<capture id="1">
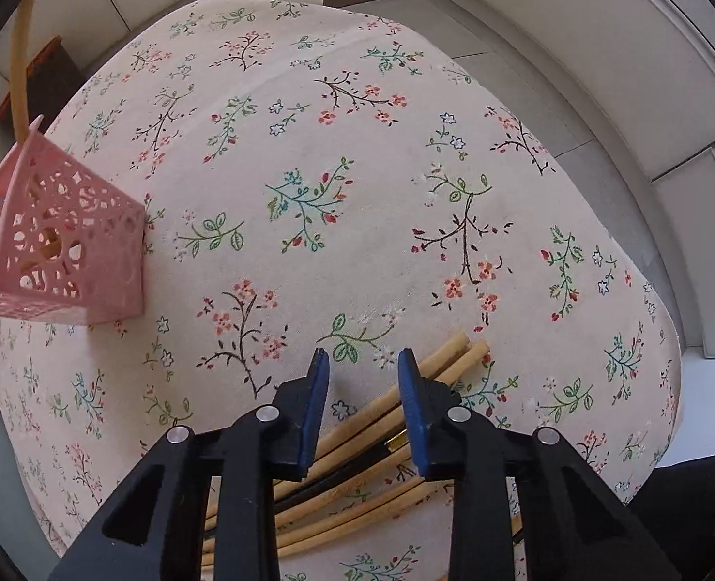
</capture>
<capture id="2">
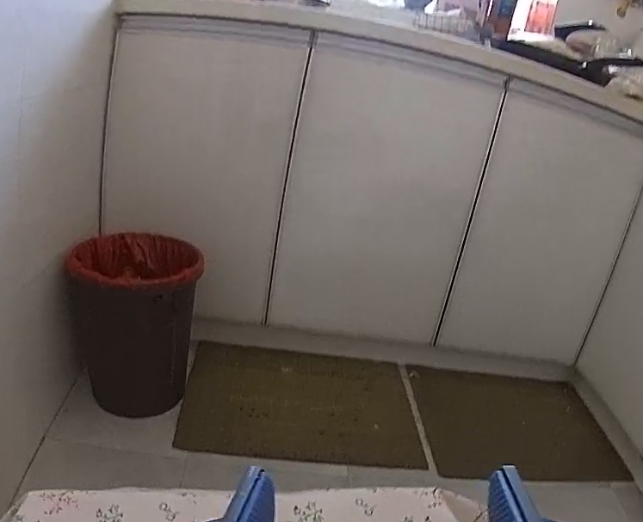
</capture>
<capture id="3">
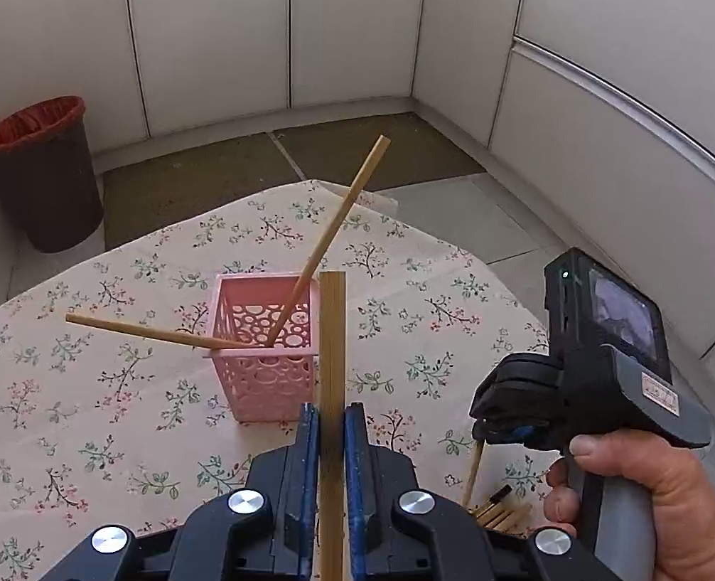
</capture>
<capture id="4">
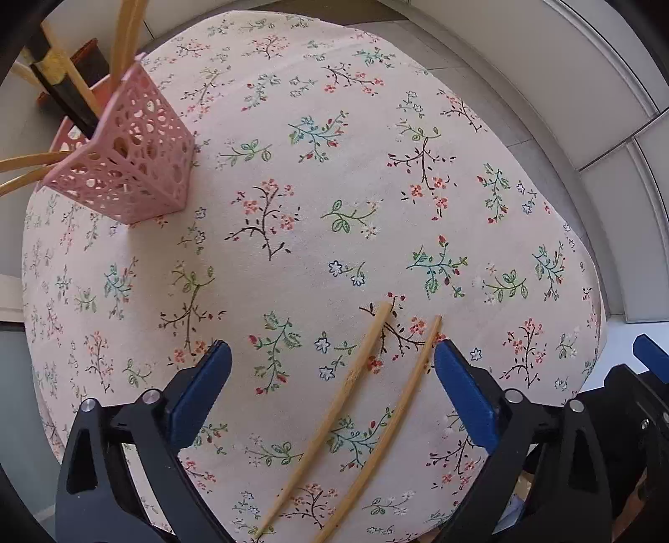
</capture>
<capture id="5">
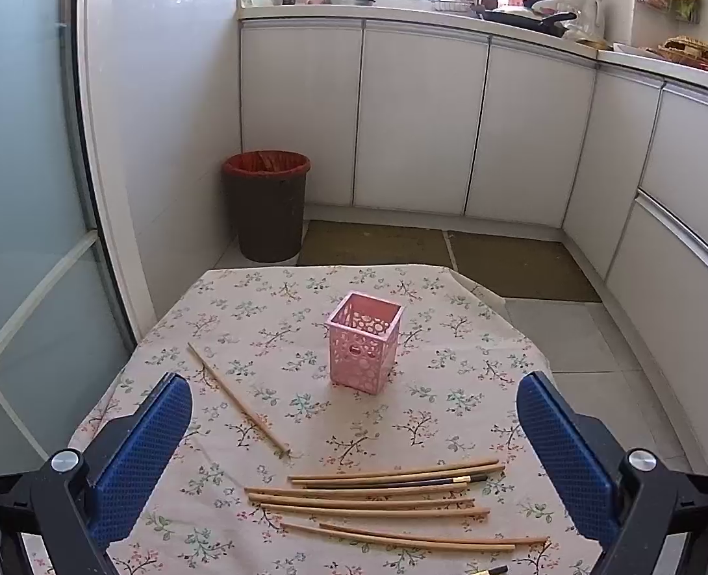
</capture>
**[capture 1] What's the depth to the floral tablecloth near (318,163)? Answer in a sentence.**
Relative to the camera, the floral tablecloth near (318,163) sits at a depth of 14.9 centimetres.

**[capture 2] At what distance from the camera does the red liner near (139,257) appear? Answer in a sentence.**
The z-distance from the camera to the red liner near (139,257) is 106.2 centimetres.

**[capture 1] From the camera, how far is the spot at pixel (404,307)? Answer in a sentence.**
The range from the camera to the spot at pixel (404,307) is 13.9 centimetres.

